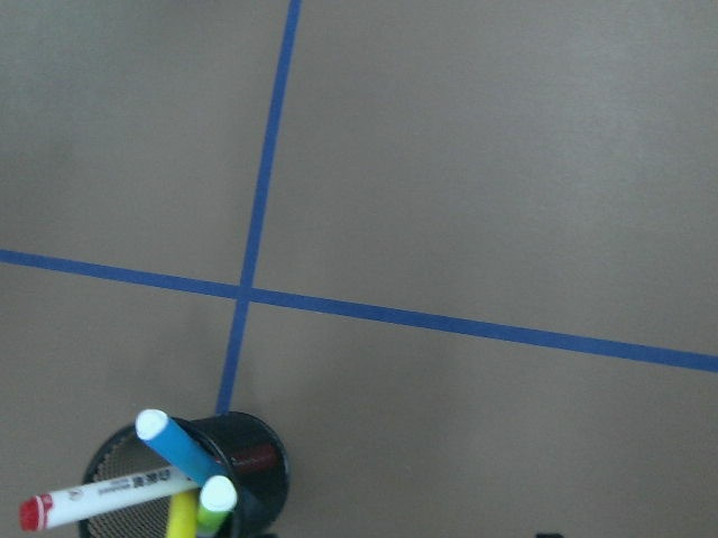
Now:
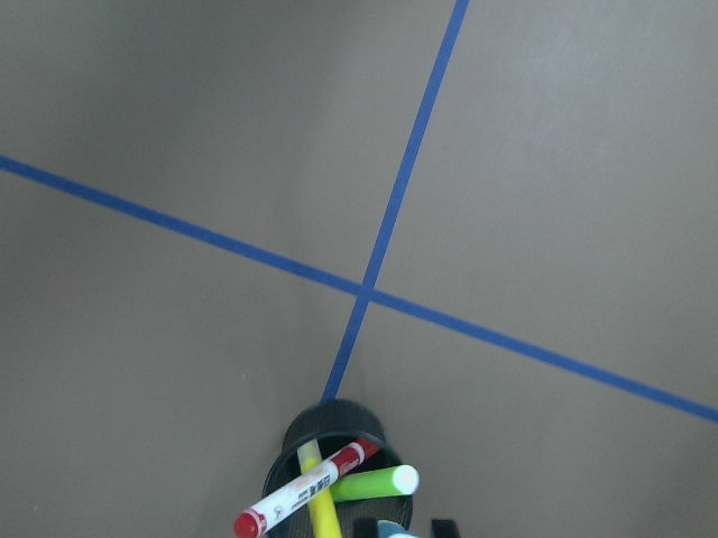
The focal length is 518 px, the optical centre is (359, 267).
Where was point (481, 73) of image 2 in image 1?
[386, 66]
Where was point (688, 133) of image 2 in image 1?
[638, 65]
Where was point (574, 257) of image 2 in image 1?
[531, 230]
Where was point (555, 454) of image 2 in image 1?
[562, 477]
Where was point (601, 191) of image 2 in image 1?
[547, 150]
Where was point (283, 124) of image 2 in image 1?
[196, 164]
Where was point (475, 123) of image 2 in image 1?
[388, 116]
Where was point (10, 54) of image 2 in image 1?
out of view
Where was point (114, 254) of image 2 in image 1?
[51, 322]
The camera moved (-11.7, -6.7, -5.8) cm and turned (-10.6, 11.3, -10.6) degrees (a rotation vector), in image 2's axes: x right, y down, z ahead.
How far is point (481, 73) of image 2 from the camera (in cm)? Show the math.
Match in image 1: (386, 66)
Lens distortion: small
Corrected for the turn = (386, 66) rotated by (10.6, -11.3, 10.6) degrees = (331, -55)
Parallax in x = 331 - 481 = -150 px
Pixels from centre = 331 - 359 = -28 px
Depth = (focal length * move right - pixels from centre * move ahead) / parallax = (518 * (-11.7) - (-28) * (-5.8)) / (-150) = (-6060.6 - 162.4) / (-150) = -6223 / (-150) = 41.5 cm
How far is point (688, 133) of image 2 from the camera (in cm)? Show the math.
Match in image 1: (638, 65)
Lens distortion: small
Corrected for the turn = (638, 65) rotated by (10.6, -11.3, 10.6) degrees = (574, 17)
Parallax in y = 17 - 133 = -116 px
Pixels from centre = 17 - 267 = -250 px
Depth = (focal length * move down - pixels from centre * move ahead) / parallax = (518 * (-6.7) - (-250) * (-5.8)) / (-116) = (-3470.6 - 1450) / (-116) = -4920.6 / (-116) = 42.4 cm
